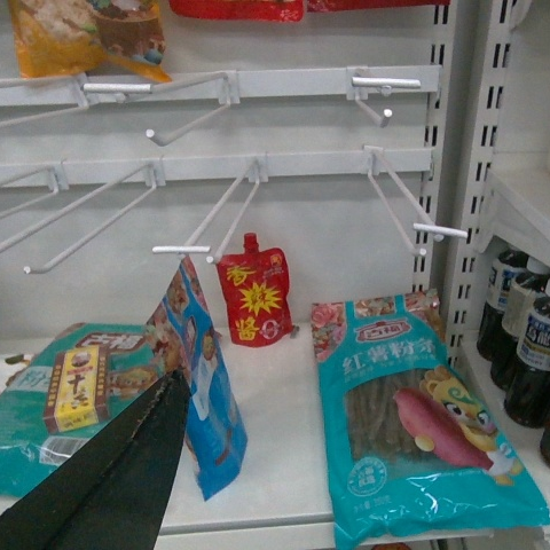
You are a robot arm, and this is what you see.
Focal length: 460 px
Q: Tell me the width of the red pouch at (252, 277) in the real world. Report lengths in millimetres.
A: 93
